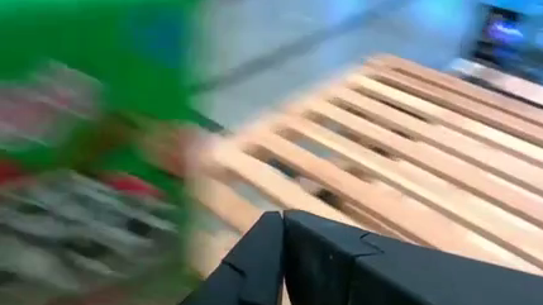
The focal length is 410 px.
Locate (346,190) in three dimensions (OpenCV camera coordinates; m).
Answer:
(0.037, 0.019, 0.208)

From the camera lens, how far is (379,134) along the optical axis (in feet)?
0.81

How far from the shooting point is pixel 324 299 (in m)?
0.07

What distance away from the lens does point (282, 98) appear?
7.319 ft

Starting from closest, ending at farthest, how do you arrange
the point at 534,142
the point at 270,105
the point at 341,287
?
1. the point at 341,287
2. the point at 534,142
3. the point at 270,105

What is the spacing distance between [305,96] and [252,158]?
2.89 inches

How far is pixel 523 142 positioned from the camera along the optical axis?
9.89 inches

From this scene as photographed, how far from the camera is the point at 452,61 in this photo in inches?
105.78

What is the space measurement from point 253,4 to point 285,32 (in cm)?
61.3

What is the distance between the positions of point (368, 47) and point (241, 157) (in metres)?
2.74

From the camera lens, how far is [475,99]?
0.954 ft

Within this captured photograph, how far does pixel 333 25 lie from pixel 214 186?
10.002ft

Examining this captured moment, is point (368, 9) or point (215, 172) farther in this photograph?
point (368, 9)

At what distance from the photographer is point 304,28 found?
299.2 cm

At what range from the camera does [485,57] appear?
2.33 metres

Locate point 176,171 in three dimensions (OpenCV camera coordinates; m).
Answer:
(-0.020, 0.004, 0.083)

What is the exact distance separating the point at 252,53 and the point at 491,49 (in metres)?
1.36

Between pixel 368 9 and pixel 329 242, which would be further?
pixel 368 9

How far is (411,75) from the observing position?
313 millimetres

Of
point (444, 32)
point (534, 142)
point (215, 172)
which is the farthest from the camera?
point (444, 32)

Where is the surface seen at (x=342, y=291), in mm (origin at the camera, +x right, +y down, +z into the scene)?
(11, 21, 62)

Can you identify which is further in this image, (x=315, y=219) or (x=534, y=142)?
(x=534, y=142)

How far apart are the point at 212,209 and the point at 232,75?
2259 millimetres
